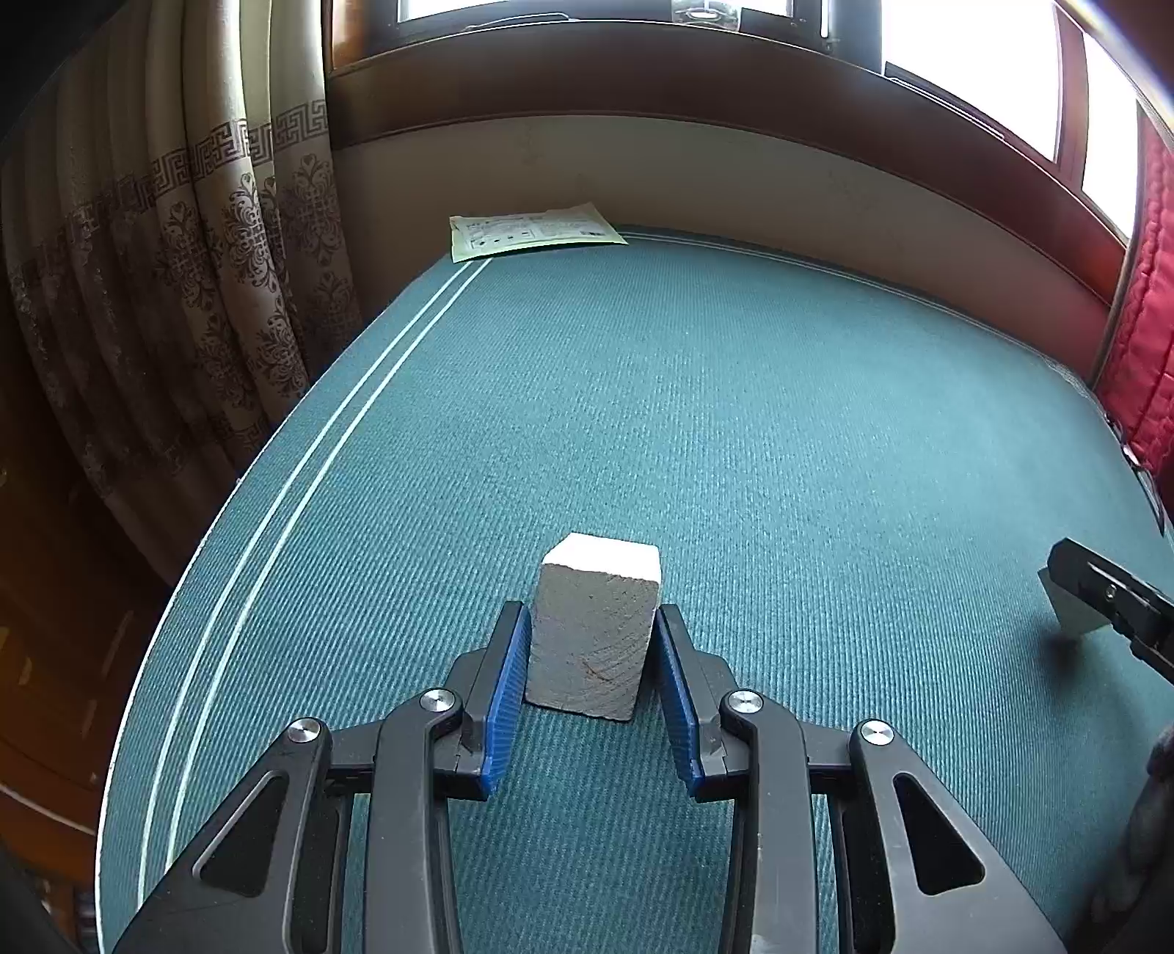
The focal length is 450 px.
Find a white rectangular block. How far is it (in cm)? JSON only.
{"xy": [594, 630], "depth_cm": 11.1}
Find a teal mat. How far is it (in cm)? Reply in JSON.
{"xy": [734, 412], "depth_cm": 19.8}
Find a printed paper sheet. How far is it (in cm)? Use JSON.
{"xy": [531, 230], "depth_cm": 34.4}
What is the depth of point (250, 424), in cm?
48.2
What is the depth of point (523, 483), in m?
0.167
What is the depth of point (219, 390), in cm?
43.2
